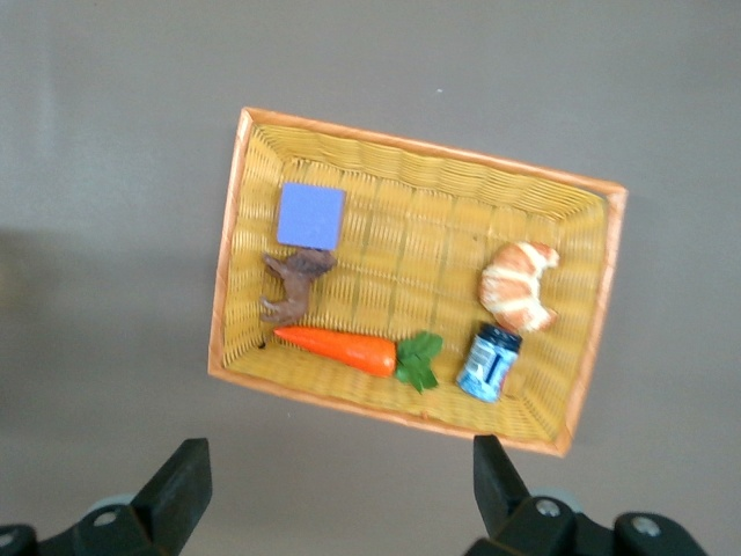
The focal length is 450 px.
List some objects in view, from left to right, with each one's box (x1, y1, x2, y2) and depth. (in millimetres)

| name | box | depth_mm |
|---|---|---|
| yellow wicker basket | [208, 109, 628, 455] | 507 |
| brown animal figurine | [261, 248, 337, 327] | 490 |
| orange carrot | [274, 327, 442, 393] | 495 |
| blue block | [277, 183, 345, 250] | 448 |
| blue jar | [457, 323, 522, 402] | 474 |
| croissant | [479, 242, 559, 332] | 464 |

